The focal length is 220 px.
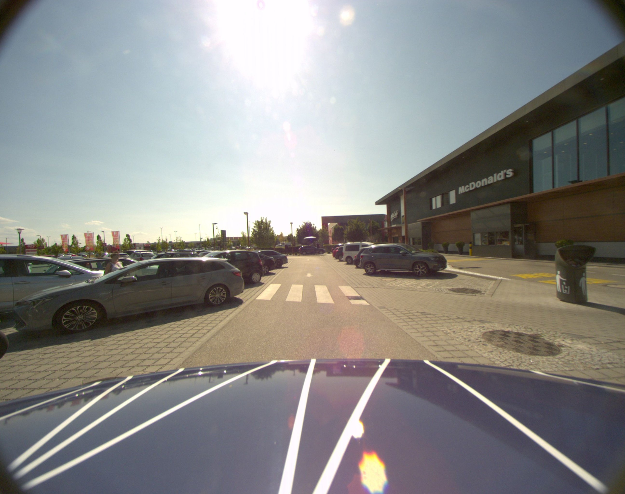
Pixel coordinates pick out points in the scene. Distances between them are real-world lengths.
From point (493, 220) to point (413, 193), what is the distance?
50.6 feet

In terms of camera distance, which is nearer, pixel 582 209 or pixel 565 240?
pixel 582 209

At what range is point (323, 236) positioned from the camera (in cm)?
7360

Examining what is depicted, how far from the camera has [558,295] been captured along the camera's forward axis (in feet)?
17.4

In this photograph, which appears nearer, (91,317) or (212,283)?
(91,317)

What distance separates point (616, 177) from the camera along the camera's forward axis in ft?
30.7

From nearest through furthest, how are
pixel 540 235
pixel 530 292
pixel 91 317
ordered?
pixel 91 317
pixel 530 292
pixel 540 235

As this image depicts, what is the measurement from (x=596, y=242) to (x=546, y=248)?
2.45m

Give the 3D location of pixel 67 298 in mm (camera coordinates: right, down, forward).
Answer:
(-4889, 973, 4354)

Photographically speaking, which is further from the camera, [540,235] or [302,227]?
[302,227]

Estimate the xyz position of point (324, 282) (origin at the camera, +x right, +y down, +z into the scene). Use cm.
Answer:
(52, 163, 1089)

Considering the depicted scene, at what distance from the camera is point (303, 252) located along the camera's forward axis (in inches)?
1479

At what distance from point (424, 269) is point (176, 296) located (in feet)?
31.8

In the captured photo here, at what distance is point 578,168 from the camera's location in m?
12.1

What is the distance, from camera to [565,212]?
41.7 feet

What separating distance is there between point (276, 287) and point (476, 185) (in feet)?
63.8

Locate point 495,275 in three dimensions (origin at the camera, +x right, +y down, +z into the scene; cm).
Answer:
(855, 123, 1035)

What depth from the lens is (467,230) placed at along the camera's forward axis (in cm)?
2048

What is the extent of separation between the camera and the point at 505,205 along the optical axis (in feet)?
50.1

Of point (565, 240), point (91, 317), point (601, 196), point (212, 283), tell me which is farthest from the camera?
point (565, 240)

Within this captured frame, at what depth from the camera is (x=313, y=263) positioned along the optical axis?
21.9m

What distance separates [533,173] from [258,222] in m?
24.4

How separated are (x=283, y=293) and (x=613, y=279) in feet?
40.8
